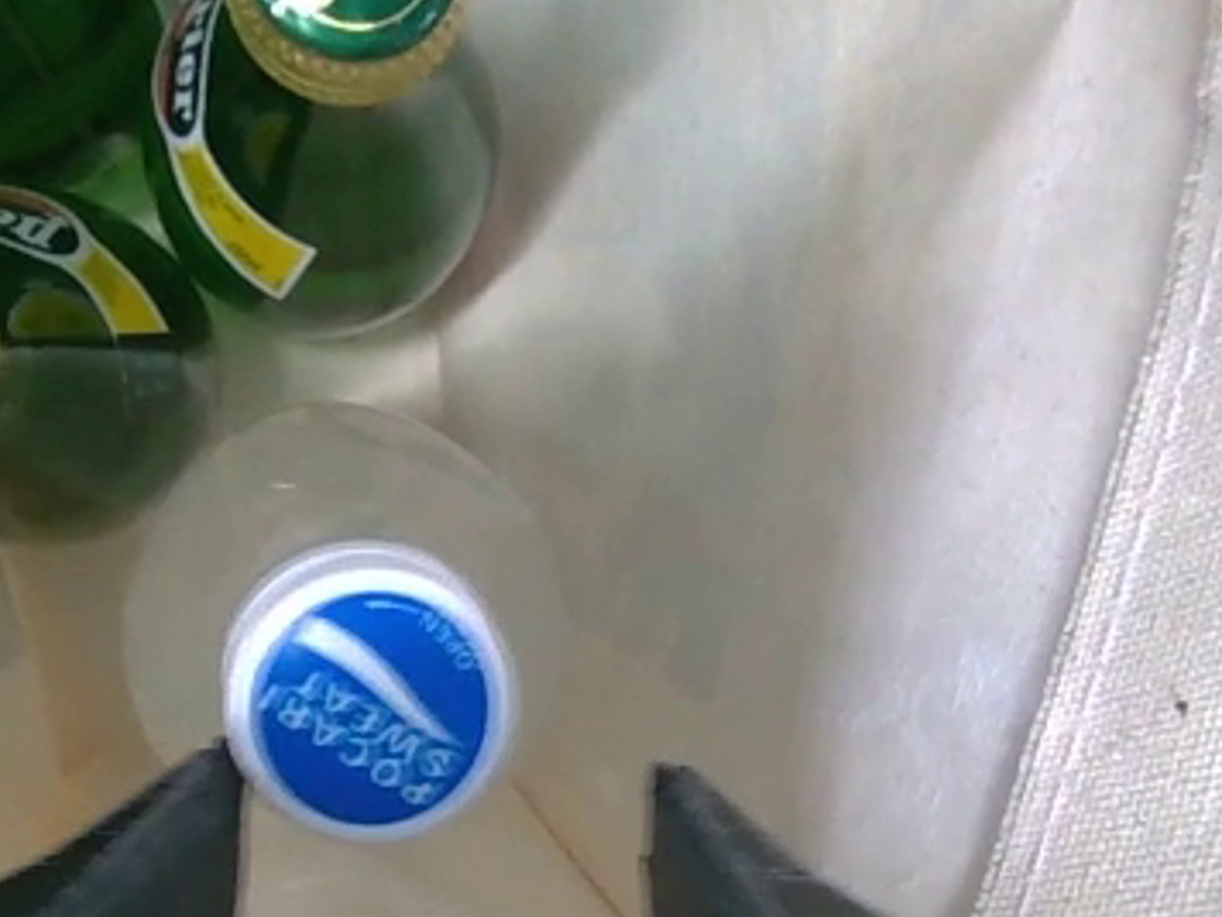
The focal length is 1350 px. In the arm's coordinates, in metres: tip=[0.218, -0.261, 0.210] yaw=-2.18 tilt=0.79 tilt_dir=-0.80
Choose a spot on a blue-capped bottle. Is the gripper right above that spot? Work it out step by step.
Blue-capped bottle: at (344, 599)
Spot straight below the gripper: (443, 786)
Error right in the picture ≈ -0.010 m
Error up in the picture ≈ 0.022 m
Picture right, in the arm's axes = (cos(yaw), sin(yaw)) = (cos(-2.18), sin(-2.18)) = (-0.572, -0.820)
Picture up, in the arm's axes = (-sin(yaw), cos(yaw)) = (0.820, -0.572)
Move = error right * picture right + error up * picture up = -0.010 * (-0.572, -0.820) + 0.022 * (0.820, -0.572) = (0.024, -0.004) m
New position = tip + move = (0.218, -0.261) + (0.024, -0.004) = (0.242, -0.265) m
Length of the move = sqrt(0.024^2 + (-0.004)^2) = 0.024 m
Lined up (within 0.02 m)? 0.024 >= 0.02, so no
